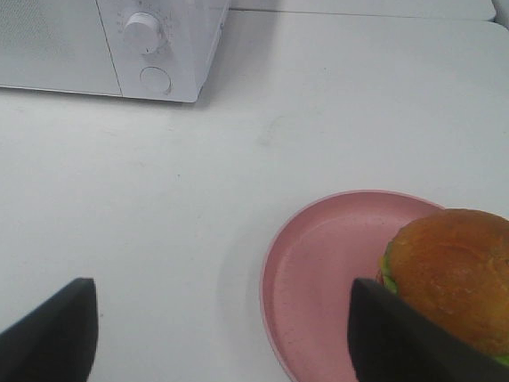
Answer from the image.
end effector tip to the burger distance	20.7 cm
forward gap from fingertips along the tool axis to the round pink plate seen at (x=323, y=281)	22.8 cm
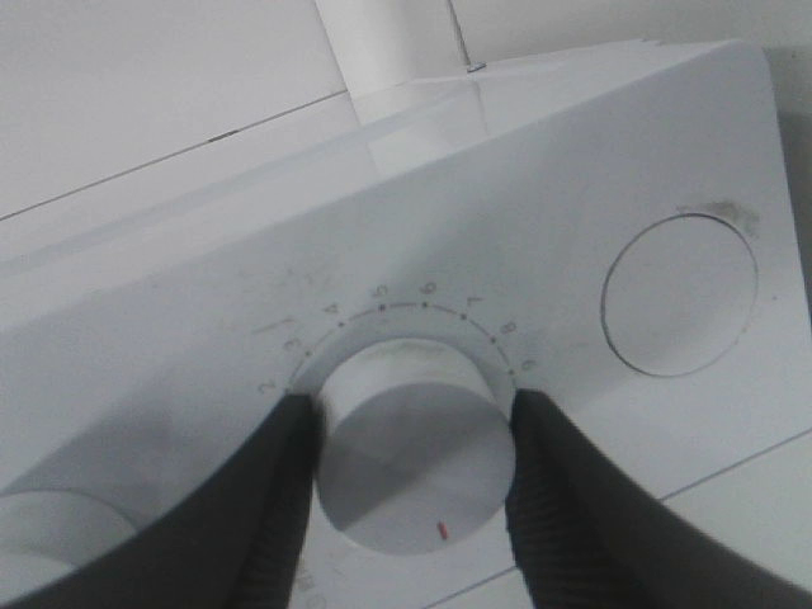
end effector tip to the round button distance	6.5 cm
